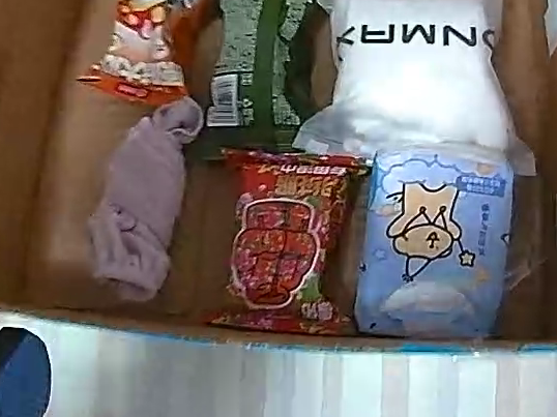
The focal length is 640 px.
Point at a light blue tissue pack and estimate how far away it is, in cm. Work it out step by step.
Position in the image: (435, 207)
Endpoints: (364, 238), (507, 250)
Size in the image = sqrt((507 - 364)^2 + (250 - 238)^2) = 144 px
Real size ≈ 7.0 cm
Depth = focal length * real size / size in the image = 640 * 7.0 / 144 = 31.1 cm
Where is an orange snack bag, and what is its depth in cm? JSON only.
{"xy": [165, 1], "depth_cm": 37.5}
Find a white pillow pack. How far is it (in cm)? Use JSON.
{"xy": [412, 53], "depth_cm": 32.6}
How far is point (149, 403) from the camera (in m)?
0.35
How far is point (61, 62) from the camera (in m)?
0.42
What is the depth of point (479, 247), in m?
0.30
